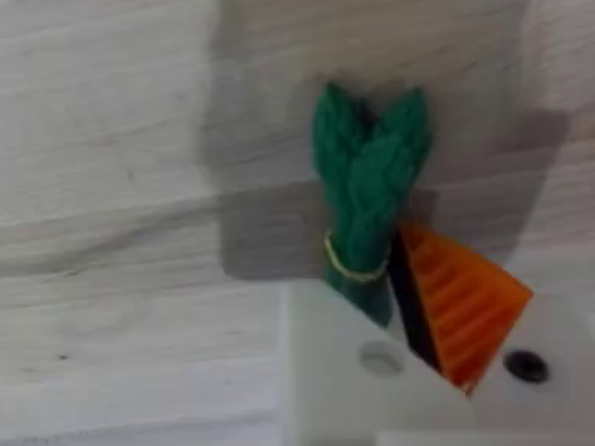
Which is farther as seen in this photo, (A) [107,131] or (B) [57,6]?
(A) [107,131]

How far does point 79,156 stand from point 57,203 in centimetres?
2.1

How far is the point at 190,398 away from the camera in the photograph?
242 mm

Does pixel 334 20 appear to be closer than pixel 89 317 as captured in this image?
Yes

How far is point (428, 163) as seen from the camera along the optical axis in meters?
0.182

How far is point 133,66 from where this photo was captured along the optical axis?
156 mm

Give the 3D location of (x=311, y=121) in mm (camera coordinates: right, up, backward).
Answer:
(4, 31, -171)

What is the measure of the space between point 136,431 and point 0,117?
0.160 m

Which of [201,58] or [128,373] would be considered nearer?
[201,58]

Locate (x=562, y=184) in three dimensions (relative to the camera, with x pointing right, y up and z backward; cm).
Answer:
(8.8, 1.2, -19.3)

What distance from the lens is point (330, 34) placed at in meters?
0.157

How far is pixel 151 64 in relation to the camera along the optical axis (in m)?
0.156

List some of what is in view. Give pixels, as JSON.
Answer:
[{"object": "dark green knobbly toy vegetable", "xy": [370, 191]}]

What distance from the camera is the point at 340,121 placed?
17.4cm

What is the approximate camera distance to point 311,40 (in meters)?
0.157

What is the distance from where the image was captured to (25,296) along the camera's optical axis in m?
0.200

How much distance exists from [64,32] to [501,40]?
0.398ft

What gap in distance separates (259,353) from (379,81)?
0.122 meters
